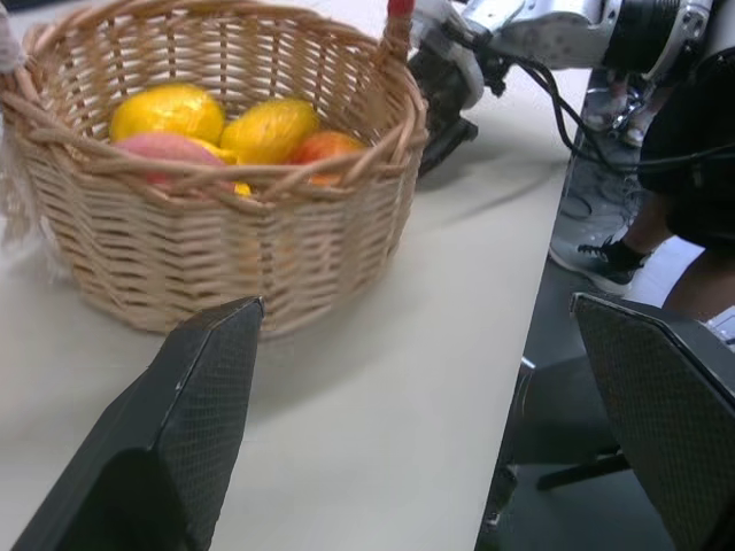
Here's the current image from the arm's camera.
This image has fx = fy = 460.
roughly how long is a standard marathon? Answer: about 42 km
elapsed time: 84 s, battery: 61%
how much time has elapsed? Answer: 84 seconds
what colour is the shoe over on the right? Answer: dark with a pale sole
Check which of the basket near x=231, y=231 and the surface at x=341, y=70 is farther from the camera. Answer: The surface at x=341, y=70.
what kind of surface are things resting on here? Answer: they're on a smooth, whitish tabletop.
Out of the surface at x=450, y=315 and the surface at x=644, y=420, which is closer in? Answer: The surface at x=644, y=420.
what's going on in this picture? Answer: a woven basket holding yellow and reddish fruit-like items sits between a gripper's dark fingers, with another robot arm and part of a person nearby.
